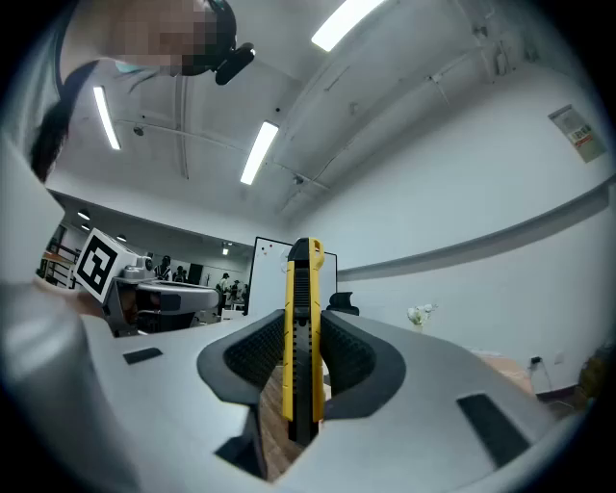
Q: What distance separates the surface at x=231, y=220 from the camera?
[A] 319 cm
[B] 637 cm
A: A
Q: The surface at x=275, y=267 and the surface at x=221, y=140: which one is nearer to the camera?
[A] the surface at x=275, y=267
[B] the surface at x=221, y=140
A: A
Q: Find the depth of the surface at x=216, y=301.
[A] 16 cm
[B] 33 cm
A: A
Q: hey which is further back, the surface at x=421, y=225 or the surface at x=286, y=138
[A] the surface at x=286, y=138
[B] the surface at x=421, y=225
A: A
